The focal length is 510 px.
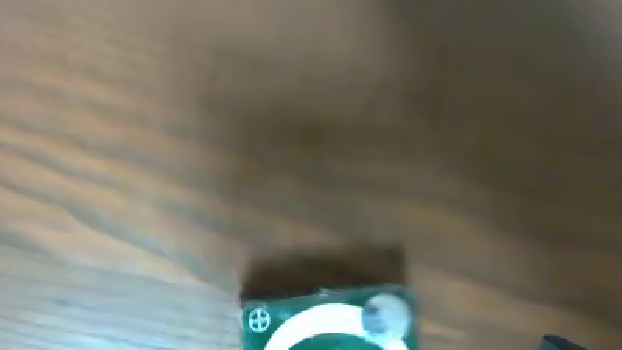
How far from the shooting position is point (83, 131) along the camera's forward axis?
19.6 cm

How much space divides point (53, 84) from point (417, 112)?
0.149 metres

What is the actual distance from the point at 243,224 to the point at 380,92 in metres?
0.079

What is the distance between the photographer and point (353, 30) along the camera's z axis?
218 millimetres

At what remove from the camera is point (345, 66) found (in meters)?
0.215

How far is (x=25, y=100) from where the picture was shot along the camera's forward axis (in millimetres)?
194

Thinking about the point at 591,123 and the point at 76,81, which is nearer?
the point at 76,81

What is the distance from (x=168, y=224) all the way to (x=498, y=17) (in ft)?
0.536

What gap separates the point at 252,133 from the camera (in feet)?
0.675

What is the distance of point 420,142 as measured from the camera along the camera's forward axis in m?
0.215

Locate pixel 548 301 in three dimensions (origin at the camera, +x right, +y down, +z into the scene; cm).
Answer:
(9.7, 5.2, 21.3)

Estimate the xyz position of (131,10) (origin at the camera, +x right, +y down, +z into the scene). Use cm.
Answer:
(-7.4, -6.8, 20.6)

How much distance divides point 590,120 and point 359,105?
99mm

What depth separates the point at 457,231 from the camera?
21.2 cm

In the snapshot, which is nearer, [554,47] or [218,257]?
[218,257]

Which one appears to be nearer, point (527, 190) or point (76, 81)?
point (76, 81)

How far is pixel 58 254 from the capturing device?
0.616 ft

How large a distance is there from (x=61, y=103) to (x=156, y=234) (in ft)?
0.214

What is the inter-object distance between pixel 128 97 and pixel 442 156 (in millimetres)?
131

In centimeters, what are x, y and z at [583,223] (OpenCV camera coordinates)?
(11.3, 2.1, 22.0)

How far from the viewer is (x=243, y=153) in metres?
0.204
